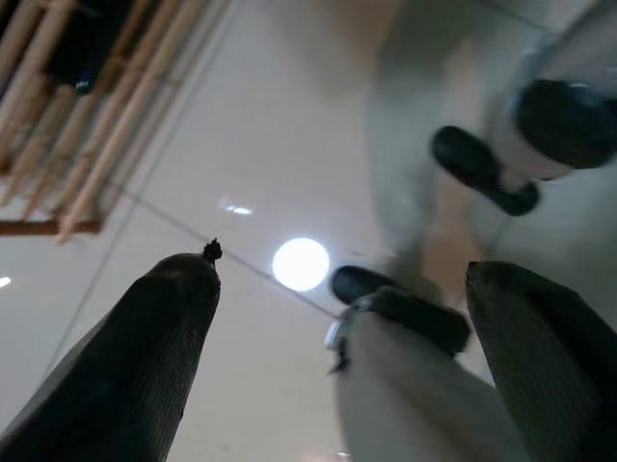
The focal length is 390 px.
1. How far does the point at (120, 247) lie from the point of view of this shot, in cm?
About 67.7 cm
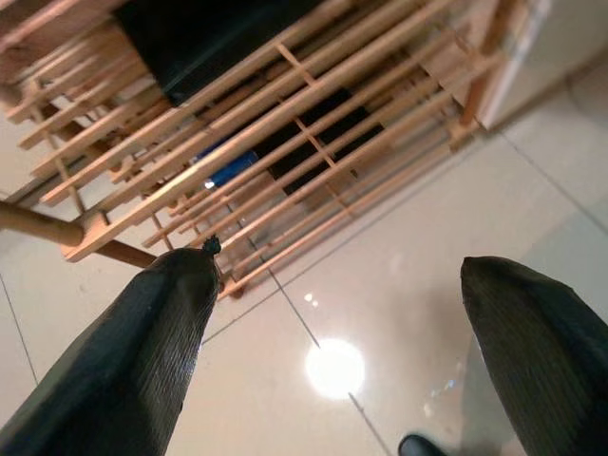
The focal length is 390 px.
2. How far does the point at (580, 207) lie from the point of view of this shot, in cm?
About 70.4 cm
